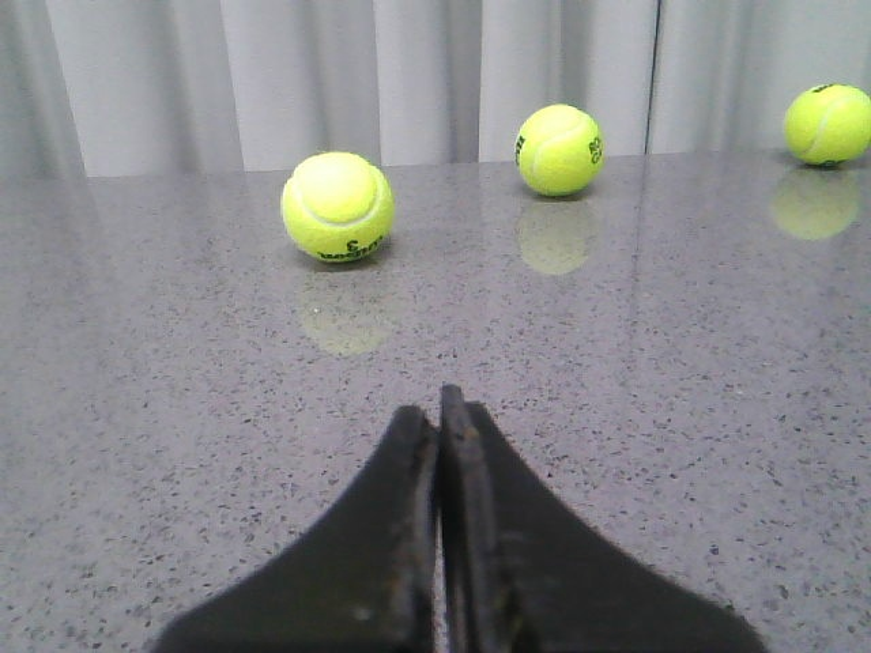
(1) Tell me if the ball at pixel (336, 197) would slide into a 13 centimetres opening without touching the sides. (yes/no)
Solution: yes
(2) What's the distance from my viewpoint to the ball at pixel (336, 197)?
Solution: 16.0 inches
